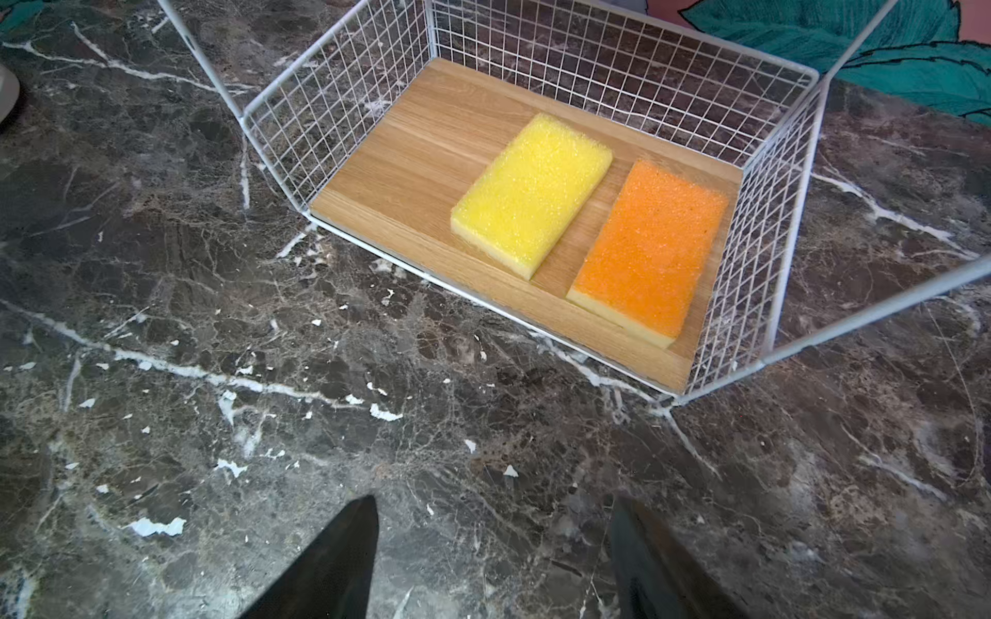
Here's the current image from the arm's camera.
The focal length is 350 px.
In a largest-first ranking, would it be wrong to place the bottom board at (390, 198) behind the orange sponge at (645, 261)?
Yes.
In a smallest-to-largest lineup, would putting the yellow sponge at (514, 213) after the bottom board at (390, 198) be a mistake?
Yes.
To put the marble dead centre, is aiming the camera a bit more to the left the correct fix?
Yes.
Which way, leftward or rightward in the camera's view, must the orange sponge at (645, 261) be slid to knock into the marble?
Leftward.
